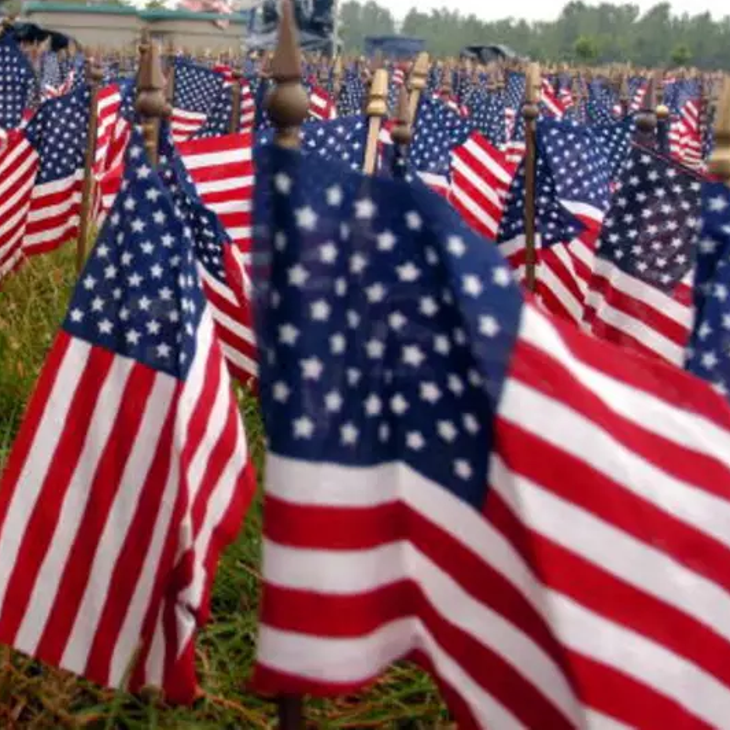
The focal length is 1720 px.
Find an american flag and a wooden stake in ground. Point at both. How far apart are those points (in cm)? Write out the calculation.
American flag: at (121, 465), depth ≈ 100.5 cm
Wooden stake in ground: at (528, 174), depth ≈ 147.7 cm
Difference across the image ≈ 38.3 cm
Depth difference = 147.7 - 100.5 = 47.2 cm
Total distance = √(difference across the image² + depth difference²) = √(38.3² + 47.2²) = 60.8 cm
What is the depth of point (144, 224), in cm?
101.7
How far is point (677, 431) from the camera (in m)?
0.84
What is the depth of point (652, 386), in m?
0.85
